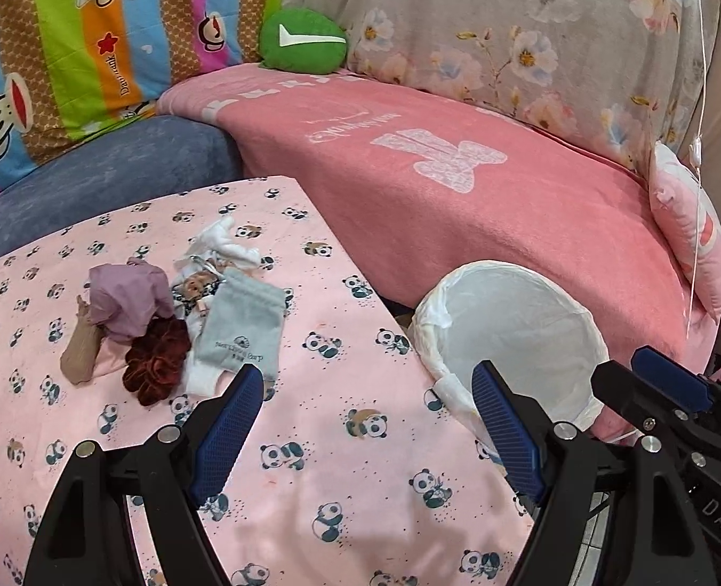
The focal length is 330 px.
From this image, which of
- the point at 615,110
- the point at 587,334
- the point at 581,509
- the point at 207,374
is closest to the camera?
the point at 581,509

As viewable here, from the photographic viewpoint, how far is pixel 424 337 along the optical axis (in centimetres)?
31.3

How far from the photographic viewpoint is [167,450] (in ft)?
0.21

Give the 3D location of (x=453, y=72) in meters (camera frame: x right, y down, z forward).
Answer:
(0.303, -0.724, 0.876)

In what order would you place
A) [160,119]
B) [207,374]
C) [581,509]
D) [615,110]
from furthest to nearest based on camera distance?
[160,119] > [615,110] > [207,374] > [581,509]

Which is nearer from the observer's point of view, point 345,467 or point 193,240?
point 345,467

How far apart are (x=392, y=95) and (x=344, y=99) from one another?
0.633 feet

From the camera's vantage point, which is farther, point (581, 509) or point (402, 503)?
point (402, 503)

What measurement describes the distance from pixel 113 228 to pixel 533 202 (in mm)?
690

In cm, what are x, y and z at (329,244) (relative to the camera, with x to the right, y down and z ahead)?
(-4.0, -6.2, 41.5)

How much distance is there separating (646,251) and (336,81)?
3.309 ft

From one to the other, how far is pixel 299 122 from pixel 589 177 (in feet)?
2.27

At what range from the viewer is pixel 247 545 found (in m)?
0.18

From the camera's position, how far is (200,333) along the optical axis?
0.27 metres

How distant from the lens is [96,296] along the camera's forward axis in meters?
0.19

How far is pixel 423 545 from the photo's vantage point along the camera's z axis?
19.1cm

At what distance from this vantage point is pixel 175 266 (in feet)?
1.16

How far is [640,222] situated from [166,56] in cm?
135.9

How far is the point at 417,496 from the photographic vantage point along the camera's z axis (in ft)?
0.72

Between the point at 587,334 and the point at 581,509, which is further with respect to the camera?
the point at 587,334

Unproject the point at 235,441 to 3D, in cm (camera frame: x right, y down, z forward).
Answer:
(-3.9, 4.6, 8.9)

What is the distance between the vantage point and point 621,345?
0.37 m

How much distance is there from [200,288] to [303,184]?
1.292 feet
